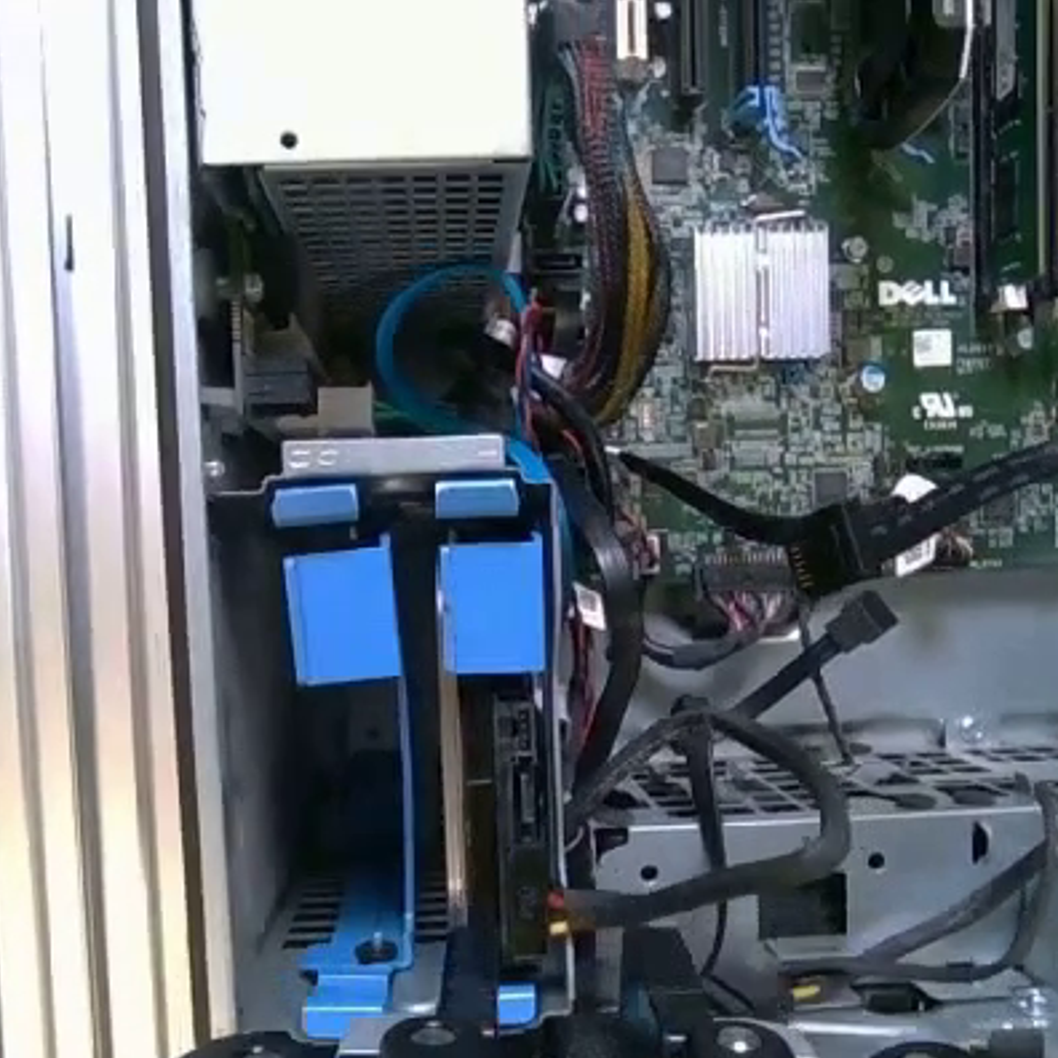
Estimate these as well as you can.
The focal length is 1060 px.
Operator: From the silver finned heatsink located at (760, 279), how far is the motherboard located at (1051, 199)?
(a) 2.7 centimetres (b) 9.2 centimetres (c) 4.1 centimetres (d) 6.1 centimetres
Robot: (b) 9.2 centimetres
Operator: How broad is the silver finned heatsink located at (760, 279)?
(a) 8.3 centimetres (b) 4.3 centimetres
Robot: (b) 4.3 centimetres
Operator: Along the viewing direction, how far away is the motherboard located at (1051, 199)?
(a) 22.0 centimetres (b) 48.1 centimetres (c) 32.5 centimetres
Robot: (c) 32.5 centimetres
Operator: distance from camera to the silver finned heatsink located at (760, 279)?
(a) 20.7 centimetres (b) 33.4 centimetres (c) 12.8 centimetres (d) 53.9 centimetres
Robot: (b) 33.4 centimetres
